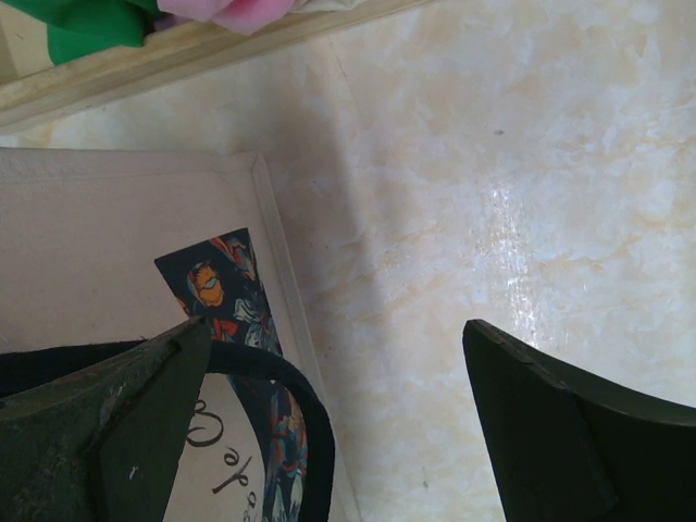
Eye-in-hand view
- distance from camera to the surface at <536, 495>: 4 in
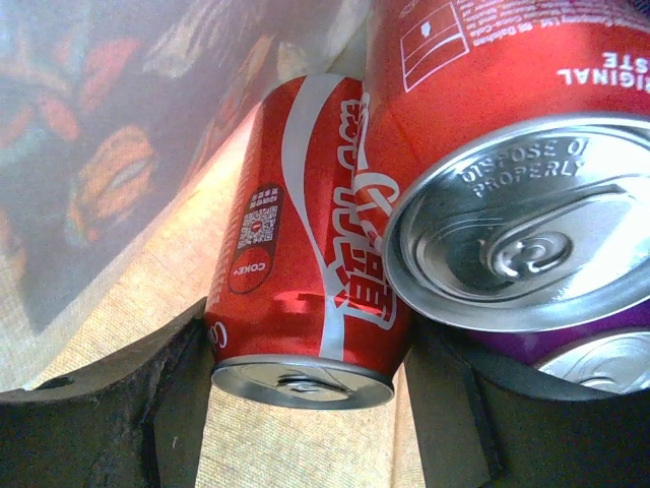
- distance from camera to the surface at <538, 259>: 3 in
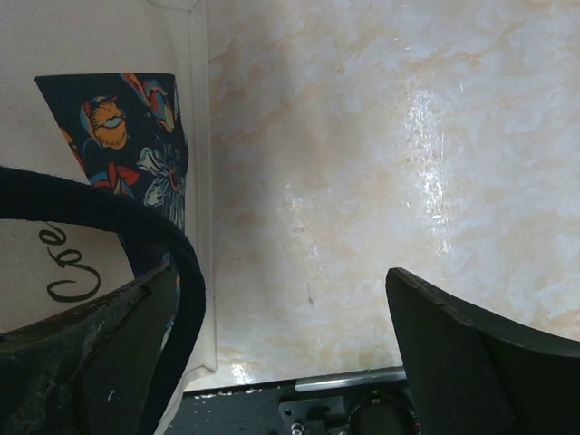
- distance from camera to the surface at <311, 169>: 11 in
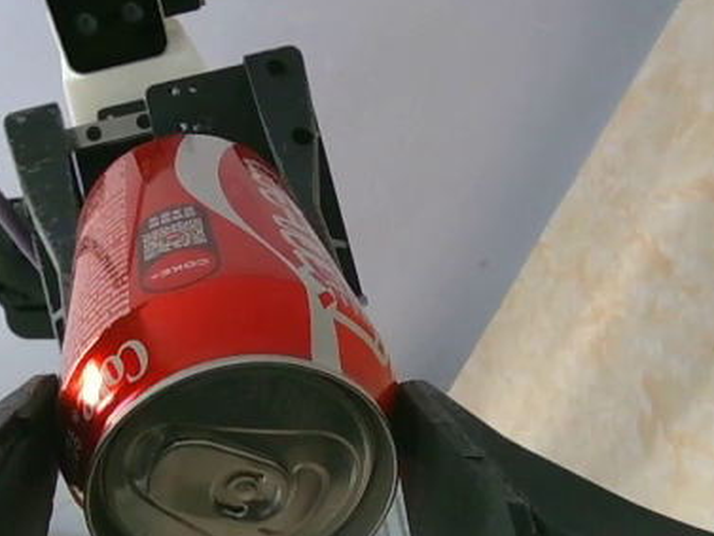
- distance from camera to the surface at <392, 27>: 23 in
